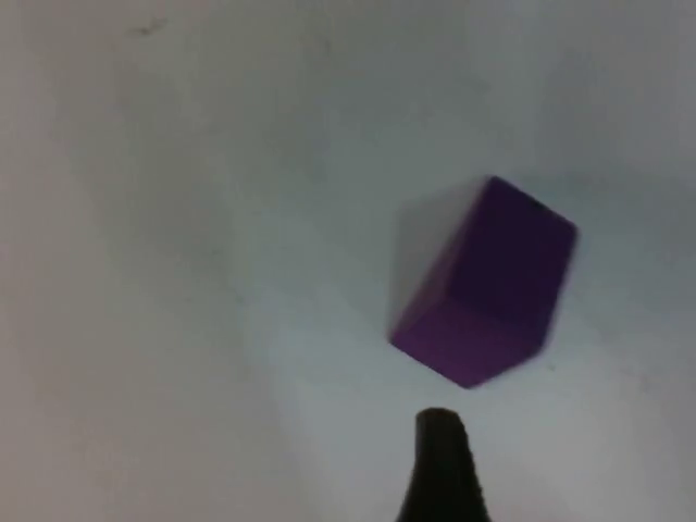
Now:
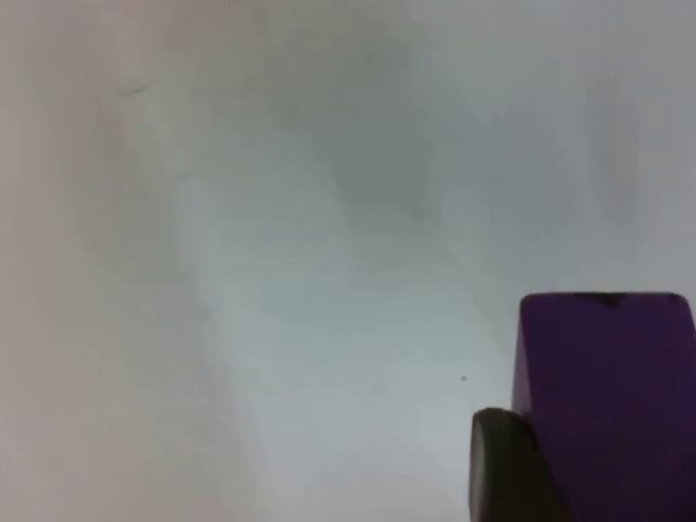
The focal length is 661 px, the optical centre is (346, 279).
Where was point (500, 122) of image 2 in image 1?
[608, 67]
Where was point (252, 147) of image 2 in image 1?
[311, 105]
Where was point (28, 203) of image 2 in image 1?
[66, 173]
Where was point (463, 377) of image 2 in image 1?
[554, 372]
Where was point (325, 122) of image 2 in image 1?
[395, 73]
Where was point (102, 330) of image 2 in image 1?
[148, 312]
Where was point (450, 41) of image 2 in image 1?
out of view
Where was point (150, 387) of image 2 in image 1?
[200, 375]
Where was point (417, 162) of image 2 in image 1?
[504, 119]
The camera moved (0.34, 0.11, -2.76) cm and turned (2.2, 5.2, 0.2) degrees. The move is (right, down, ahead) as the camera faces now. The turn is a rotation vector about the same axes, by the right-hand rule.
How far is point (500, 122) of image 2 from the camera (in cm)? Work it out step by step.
In image 1: (608, 67)
Lens distortion: small
Without the rotation = (608, 67) rotated by (-2.2, -5.2, -0.2) degrees = (538, 100)
Parallax in x = 538 - 500 = 38 px
Pixels from centre = 538 - 346 = 192 px
Depth = (focal length * move right - pixels from centre * move ahead) / parallax = (661 * 0.34 - 192 * (-2.76)) / 38 = (224.74 - (-529.92)) / 38 = 754.66 / 38 = 19.9 cm
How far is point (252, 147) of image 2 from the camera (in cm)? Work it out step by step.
In image 1: (311, 105)
Lens distortion: small
Without the rotation = (311, 105) rotated by (-2.2, -5.2, -0.2) degrees = (250, 131)
Parallax in y = 131 - 147 = -16 px
Pixels from centre = 131 - 279 = -148 px
Depth = (focal length * move down - pixels from centre * move ahead) / parallax = (661 * 0.11 - (-148) * (-2.76)) / (-16) = (72.71 - 408.48) / (-16) = -335.77 / (-16) = 21.0 cm
